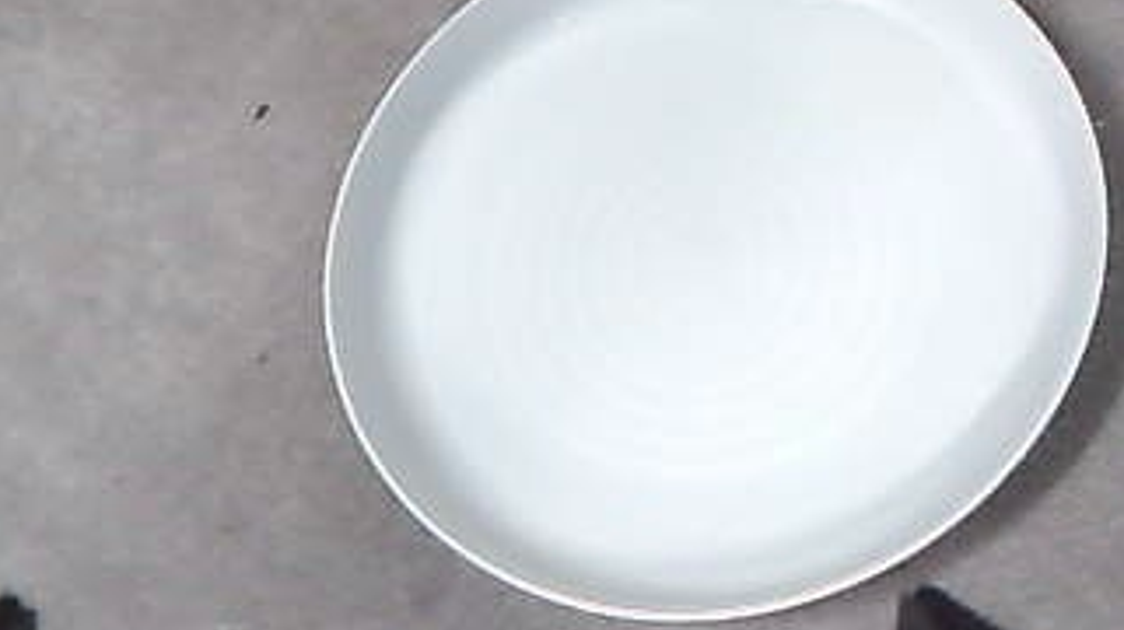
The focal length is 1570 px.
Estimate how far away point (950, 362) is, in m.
0.35
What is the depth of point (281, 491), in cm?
40.1
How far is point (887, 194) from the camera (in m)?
0.37
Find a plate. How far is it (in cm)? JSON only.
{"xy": [723, 218], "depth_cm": 38.6}
